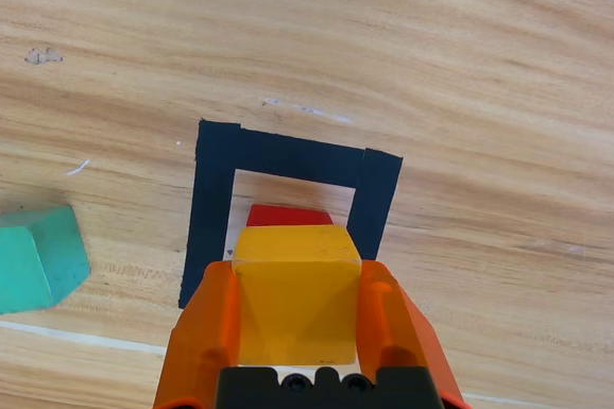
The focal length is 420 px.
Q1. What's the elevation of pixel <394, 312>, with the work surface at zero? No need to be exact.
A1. It's 112 millimeters up.

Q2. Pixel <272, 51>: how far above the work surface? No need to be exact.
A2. It's 0 millimeters up.

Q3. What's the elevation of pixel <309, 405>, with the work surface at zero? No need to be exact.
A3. Its height is 151 millimeters.

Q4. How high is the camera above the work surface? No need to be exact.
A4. The camera is at 213 millimeters.

